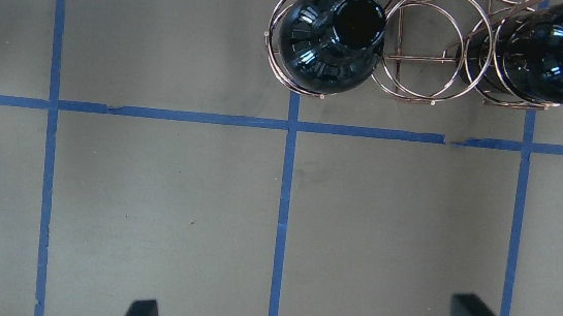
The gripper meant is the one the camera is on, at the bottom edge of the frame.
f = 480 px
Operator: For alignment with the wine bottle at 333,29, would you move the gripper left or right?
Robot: right
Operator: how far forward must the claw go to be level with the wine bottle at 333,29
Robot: 7.7 cm
